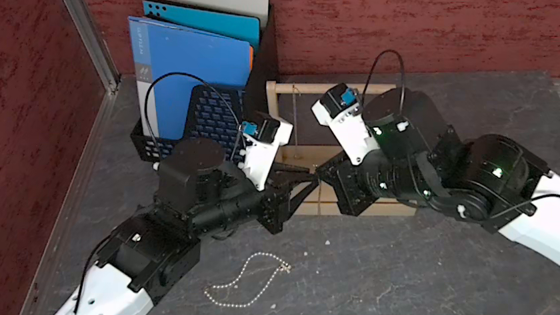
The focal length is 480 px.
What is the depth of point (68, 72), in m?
1.068
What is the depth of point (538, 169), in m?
0.452
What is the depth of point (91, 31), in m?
1.125
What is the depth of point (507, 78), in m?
1.233
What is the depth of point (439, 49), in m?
1.201
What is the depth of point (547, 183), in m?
0.447
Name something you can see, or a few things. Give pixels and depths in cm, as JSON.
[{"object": "pearl bead necklace", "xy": [287, 267], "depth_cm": 91.3}]
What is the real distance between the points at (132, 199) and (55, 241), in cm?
17.9
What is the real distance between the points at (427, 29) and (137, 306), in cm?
91.1
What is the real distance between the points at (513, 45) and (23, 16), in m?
1.076
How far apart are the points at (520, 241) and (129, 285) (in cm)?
38.2
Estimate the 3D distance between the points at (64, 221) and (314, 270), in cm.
54.9
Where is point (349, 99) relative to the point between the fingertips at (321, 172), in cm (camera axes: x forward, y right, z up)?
-11.0, 3.3, 9.4
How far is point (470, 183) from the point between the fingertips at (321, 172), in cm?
26.5
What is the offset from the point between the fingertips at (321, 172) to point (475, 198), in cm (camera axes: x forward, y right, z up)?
-22.7, 14.0, -0.1
